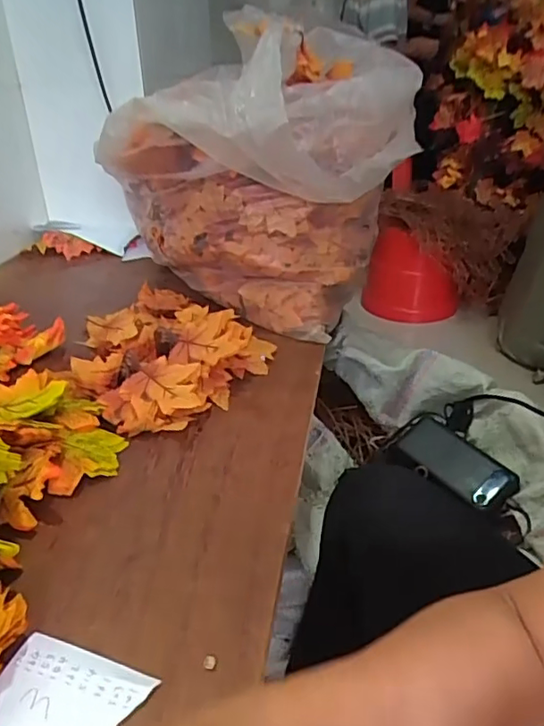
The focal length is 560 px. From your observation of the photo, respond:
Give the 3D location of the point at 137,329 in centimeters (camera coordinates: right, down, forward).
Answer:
(-17.7, -4.4, 73.5)

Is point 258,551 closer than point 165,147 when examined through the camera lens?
Yes

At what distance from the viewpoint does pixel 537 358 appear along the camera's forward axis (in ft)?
4.99

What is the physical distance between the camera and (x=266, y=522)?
1.550ft

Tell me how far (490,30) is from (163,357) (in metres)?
1.76

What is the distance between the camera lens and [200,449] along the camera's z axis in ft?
1.87

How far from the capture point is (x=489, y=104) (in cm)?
177.4

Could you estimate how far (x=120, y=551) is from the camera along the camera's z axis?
453 millimetres

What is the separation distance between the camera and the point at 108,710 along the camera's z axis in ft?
1.11

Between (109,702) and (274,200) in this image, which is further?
(274,200)

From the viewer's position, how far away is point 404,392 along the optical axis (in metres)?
0.85

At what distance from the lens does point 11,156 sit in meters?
1.16

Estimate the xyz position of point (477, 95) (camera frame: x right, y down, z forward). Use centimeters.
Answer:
(65.3, -85.1, 178.1)

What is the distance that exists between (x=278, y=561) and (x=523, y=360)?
1.35 metres

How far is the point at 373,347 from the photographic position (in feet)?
2.93

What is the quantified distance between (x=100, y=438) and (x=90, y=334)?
0.25 metres

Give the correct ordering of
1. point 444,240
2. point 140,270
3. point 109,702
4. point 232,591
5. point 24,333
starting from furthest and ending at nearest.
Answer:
point 444,240, point 140,270, point 24,333, point 232,591, point 109,702

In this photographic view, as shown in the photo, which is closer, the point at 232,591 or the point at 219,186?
the point at 232,591

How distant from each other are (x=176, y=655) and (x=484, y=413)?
1.831ft

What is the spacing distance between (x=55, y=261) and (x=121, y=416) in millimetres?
654

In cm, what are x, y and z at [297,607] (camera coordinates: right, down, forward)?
(2.8, 26.1, 60.1)

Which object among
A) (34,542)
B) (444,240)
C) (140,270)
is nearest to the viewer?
(34,542)

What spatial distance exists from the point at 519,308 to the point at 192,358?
1.20m
